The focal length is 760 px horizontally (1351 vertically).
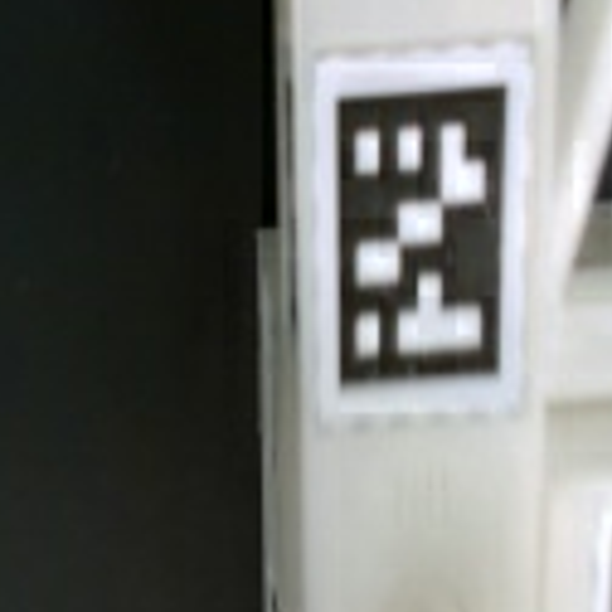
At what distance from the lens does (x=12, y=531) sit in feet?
0.644

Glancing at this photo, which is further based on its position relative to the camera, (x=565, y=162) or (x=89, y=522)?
(x=89, y=522)

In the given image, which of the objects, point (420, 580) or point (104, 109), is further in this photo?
point (104, 109)

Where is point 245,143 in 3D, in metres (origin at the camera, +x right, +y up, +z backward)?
(-0.015, 0.023, -0.189)

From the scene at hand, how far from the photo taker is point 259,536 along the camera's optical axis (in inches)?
8.03

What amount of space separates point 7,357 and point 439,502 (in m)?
0.131

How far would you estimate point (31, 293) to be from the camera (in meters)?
0.188

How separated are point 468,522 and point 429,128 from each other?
0.028 meters

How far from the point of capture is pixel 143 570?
0.663ft

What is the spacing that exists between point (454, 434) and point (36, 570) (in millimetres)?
140

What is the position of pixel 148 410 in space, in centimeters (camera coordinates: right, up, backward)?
(-4.1, -1.5, -19.6)

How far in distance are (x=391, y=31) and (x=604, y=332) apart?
0.131 ft

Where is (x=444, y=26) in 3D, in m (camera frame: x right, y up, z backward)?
(0.016, 0.018, -0.088)

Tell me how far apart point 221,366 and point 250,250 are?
1.9cm

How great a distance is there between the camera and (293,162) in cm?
9.0

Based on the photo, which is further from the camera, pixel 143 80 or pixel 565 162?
pixel 143 80

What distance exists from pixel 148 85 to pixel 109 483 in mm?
59

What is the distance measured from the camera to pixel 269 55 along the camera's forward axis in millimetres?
187

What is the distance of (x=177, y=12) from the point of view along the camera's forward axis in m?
0.183

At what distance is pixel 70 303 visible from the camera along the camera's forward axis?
0.190m

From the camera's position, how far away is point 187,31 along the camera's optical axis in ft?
0.603
